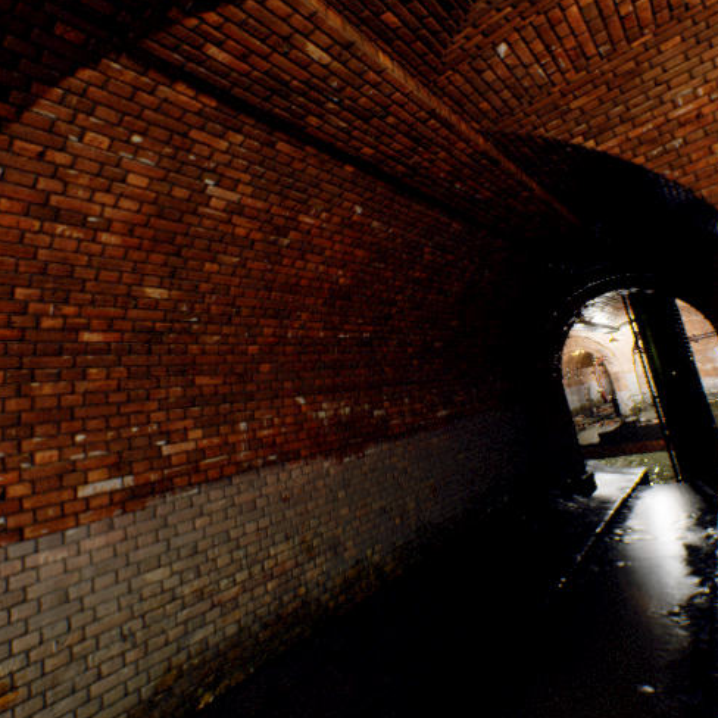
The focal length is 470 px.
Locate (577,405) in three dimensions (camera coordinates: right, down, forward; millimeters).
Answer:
(14271, 2958, 29755)

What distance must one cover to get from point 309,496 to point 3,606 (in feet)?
8.49

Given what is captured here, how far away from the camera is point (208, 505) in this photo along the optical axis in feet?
14.1

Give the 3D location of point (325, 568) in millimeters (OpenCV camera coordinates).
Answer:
(-322, 2181, 5118)

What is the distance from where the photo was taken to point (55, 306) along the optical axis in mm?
3417

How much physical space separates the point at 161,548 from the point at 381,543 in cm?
275

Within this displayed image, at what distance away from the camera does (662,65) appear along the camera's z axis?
10.9ft

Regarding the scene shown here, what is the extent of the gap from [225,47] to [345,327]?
346 centimetres

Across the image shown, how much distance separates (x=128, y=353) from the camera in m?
3.87

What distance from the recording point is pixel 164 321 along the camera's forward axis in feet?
13.2

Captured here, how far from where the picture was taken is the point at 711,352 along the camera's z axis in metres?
19.9

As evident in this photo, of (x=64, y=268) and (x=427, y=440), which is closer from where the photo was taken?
(x=64, y=268)

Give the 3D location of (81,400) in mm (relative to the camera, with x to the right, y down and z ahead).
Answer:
(-2009, 292, 3645)

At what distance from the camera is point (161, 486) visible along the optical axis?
4017 mm

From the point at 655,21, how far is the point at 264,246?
348 centimetres

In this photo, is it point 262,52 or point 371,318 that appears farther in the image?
point 371,318

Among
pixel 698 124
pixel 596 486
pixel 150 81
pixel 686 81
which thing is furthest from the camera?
pixel 596 486

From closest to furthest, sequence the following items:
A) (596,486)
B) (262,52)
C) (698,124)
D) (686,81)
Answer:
1. (262,52)
2. (686,81)
3. (698,124)
4. (596,486)

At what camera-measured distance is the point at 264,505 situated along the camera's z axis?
4.71 m

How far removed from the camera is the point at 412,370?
7.02 meters

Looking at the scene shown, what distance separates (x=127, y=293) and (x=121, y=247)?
0.36 metres

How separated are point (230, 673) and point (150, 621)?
34.6 inches

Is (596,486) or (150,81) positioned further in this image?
(596,486)
